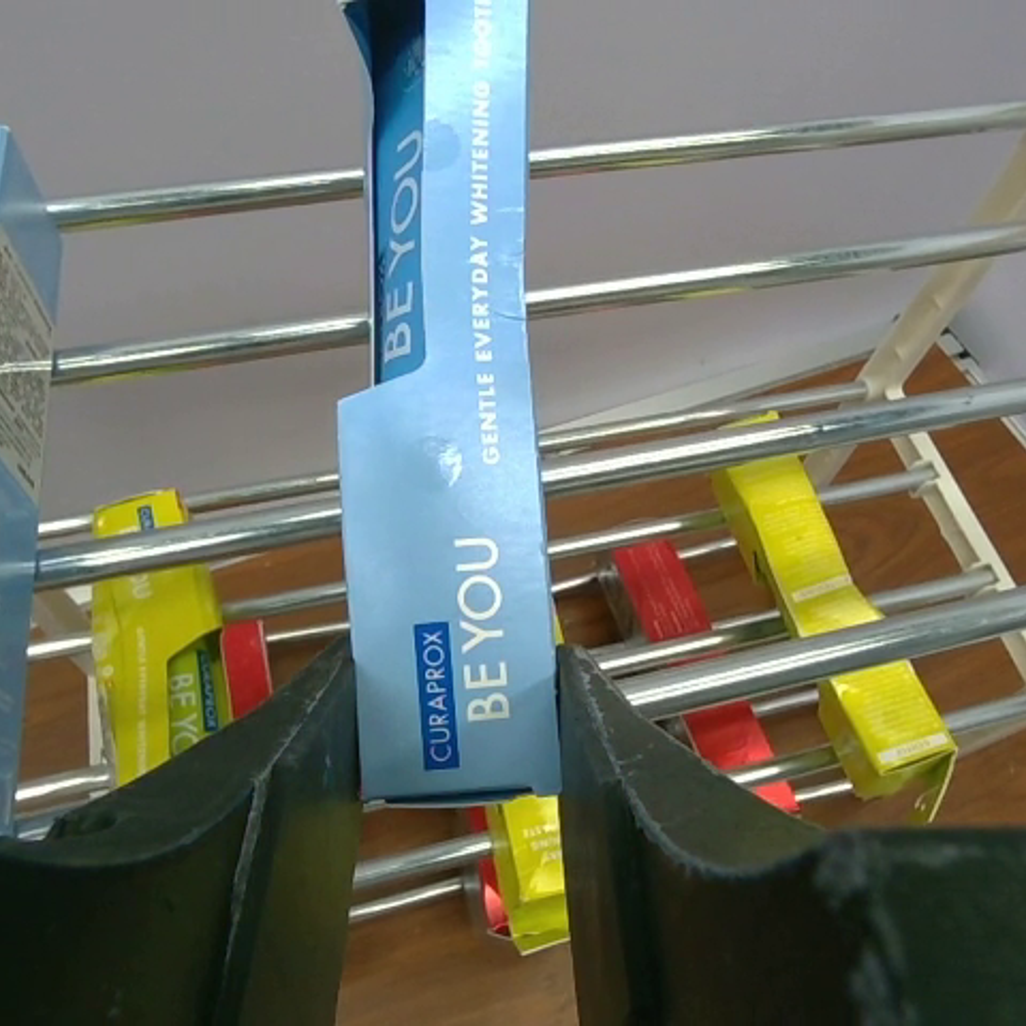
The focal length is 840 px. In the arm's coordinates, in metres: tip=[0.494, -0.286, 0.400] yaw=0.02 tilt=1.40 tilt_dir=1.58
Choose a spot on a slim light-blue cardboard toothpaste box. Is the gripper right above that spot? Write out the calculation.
Slim light-blue cardboard toothpaste box: pixel (445, 543)
Spot straight below the gripper: (463, 657)
Offset right in the picture ≈ -0.003 m
Offset up in the picture ≈ 0.008 m
Picture right, in the arm's axes = (cos(yaw), sin(yaw)) = (cos(0.02), sin(0.02)) = (1.000, 0.020)
Picture up, in the arm's axes = (-sin(yaw), cos(yaw)) = (-0.020, 1.000)
Move = offset right × picture right + offset up × picture up = -0.003 × (1.000, 0.020) + 0.008 × (-0.020, 1.000) = (-0.003, 0.008) m
Target = tip + move = (0.494, -0.286) + (-0.003, 0.008) = (0.491, -0.278) m
Length of the move = √((-0.003)² + 0.008²) = 0.009 m
Lined up (within 0.02 m)? 0.009 < 0.02, so yes
